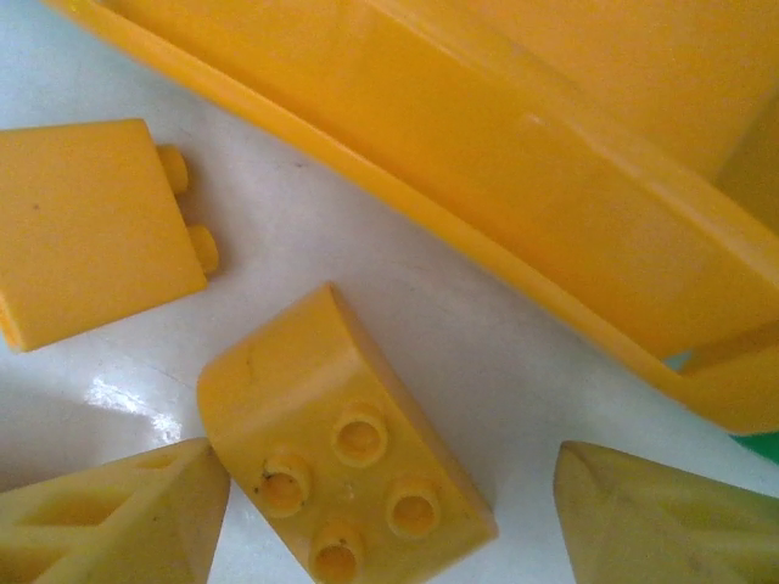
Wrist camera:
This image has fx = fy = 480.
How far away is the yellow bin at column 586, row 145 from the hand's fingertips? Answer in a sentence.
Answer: The yellow bin is 6.9 centimeters away.
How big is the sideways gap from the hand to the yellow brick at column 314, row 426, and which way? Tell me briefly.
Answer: 1.4 centimeters left or so.
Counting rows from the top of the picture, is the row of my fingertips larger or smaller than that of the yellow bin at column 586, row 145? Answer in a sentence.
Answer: The row number is larger for the fingertips.
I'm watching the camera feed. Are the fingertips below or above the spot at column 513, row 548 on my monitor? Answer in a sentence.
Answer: In the image, the fingertips are above the spot at column 513, row 548.
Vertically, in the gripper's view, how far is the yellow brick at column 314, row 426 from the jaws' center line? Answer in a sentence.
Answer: You need 1.4 centimeters up.
